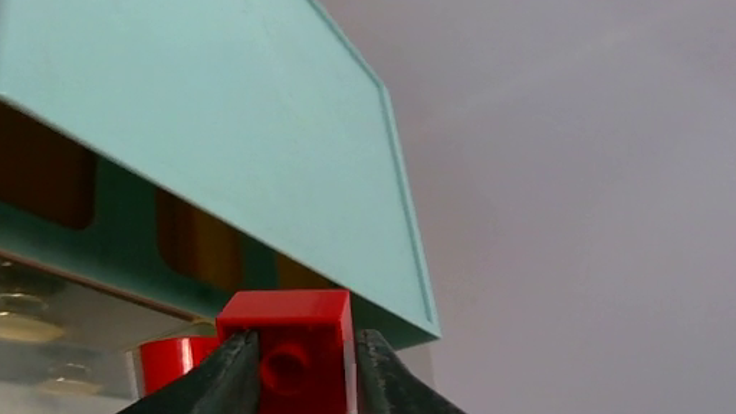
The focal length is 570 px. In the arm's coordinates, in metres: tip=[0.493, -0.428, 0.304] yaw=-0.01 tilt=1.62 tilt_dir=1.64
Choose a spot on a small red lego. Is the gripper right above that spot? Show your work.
Small red lego: pixel (304, 328)
Spot straight below the gripper: (306, 340)
Offset right in the image ≈ -0.008 m
Offset up in the image ≈ -0.004 m
Image right, in the arm's axes = (cos(yaw), sin(yaw)) = (cos(-0.01), sin(-0.01)) = (1.000, -0.010)
Image up, in the arm's axes = (-sin(yaw), cos(yaw)) = (0.010, 1.000)
Move = offset right × image right + offset up × image up = -0.008 × (1.000, -0.010) + (-0.004) × (0.010, 1.000) = (-0.008, -0.004) m
Target = tip + move = (0.493, -0.428) + (-0.008, -0.004) = (0.485, -0.432) m
Distance to move = √((-0.008)² + (-0.004)²) = 0.009 m
Lined up (within 0.02 m)? 0.009 < 0.02, so yes
